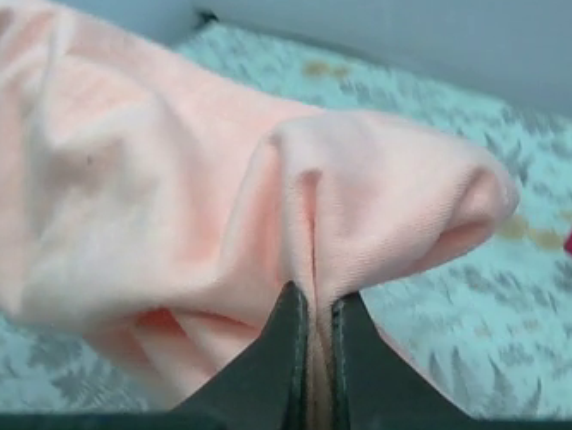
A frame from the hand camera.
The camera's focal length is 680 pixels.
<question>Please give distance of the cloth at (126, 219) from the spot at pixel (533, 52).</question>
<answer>approximately 68.6 centimeters</answer>
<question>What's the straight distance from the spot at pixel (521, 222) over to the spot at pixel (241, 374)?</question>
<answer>approximately 60.3 centimeters</answer>
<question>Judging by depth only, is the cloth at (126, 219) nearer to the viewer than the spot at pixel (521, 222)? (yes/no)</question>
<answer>yes</answer>
